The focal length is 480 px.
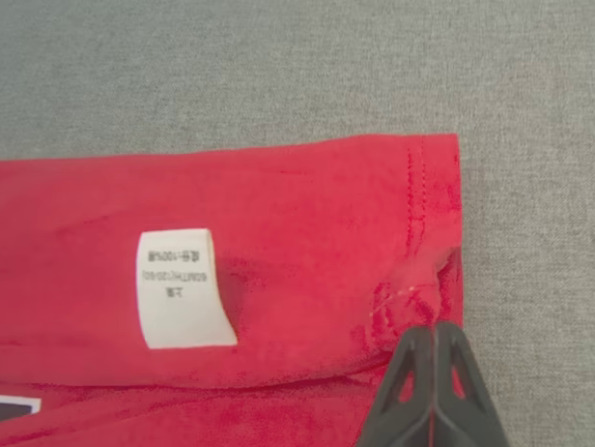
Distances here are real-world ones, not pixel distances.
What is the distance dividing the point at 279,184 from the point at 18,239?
0.09 metres

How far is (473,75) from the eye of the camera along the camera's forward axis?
19.8cm

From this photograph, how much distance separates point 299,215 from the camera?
0.519 ft

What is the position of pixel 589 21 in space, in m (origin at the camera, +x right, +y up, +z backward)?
(0.128, 0.091, -0.200)

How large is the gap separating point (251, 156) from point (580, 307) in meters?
0.12

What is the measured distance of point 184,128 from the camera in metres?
0.22

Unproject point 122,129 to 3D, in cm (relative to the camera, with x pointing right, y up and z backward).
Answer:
(-7.2, 3.8, -23.4)

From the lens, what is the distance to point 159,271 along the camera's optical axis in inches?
5.17

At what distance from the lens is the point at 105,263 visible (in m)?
0.17

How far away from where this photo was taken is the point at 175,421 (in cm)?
14.6

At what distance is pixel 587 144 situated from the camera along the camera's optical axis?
16.5 centimetres

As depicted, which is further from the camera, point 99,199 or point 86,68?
point 86,68

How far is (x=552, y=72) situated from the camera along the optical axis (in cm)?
18.8

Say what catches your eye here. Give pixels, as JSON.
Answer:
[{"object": "white care label", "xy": [182, 287]}]

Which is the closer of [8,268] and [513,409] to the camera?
[513,409]

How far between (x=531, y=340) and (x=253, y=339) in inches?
3.34

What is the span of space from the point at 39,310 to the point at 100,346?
0.03 m

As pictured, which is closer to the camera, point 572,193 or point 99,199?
point 572,193
